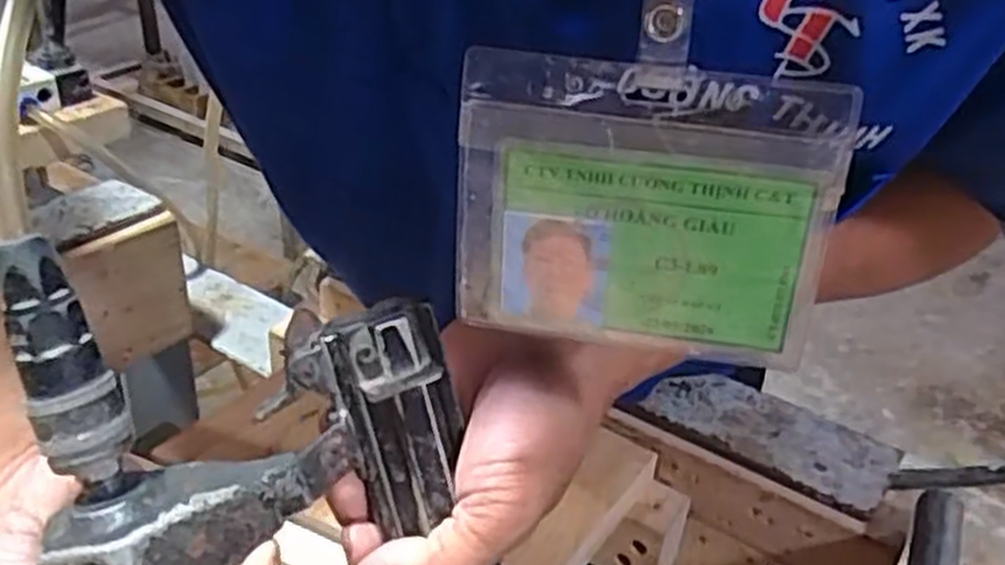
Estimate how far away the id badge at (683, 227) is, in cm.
24.3
